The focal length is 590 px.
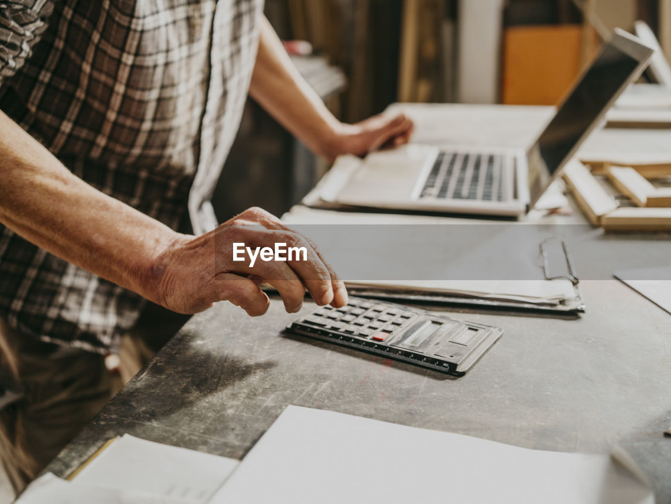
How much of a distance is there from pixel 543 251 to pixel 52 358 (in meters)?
0.83

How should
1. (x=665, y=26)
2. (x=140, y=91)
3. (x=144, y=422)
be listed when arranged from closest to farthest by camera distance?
(x=144, y=422) < (x=140, y=91) < (x=665, y=26)

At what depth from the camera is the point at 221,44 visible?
1.06 meters

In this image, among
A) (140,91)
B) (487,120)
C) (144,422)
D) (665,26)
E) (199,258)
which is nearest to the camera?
(144,422)

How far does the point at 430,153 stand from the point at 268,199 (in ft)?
4.12

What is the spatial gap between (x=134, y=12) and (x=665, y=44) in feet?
9.23

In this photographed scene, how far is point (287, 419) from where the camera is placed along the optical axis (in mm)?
550

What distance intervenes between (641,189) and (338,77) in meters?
1.87

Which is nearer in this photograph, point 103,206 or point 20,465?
point 103,206

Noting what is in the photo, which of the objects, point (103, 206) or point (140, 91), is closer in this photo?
point (103, 206)

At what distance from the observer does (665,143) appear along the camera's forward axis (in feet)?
4.71

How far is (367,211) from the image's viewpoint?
1.08 meters

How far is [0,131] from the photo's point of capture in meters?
0.72

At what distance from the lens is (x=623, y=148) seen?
4.65ft

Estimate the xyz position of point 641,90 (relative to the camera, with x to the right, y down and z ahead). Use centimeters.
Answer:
(100, -53, 195)

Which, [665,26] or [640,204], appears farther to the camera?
[665,26]

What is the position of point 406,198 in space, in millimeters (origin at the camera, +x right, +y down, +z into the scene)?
(128, -96, 1076)

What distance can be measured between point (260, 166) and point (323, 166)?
0.56 metres

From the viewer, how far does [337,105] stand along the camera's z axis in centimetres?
324

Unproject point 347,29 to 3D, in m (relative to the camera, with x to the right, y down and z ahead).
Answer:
(0.07, -1.20, 3.20)

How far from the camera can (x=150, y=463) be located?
499mm

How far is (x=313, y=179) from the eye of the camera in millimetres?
2620

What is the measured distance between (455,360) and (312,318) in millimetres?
183
